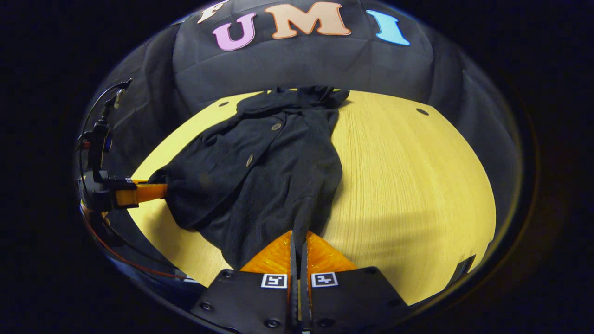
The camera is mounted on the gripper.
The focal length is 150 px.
How far is point x=343, y=270 from me, looking through this camera? Answer in a sentence.
=> The depth is 3.1 in.
Roughly how much farther back than point x=287, y=102 is point x=337, y=69? Answer in a sentence.
=> Point x=337, y=69 sits 5.7 in further back.
Determine the distance from point x=343, y=270 to point x=212, y=98. Answer in a sentence.
=> It's about 42.0 in.
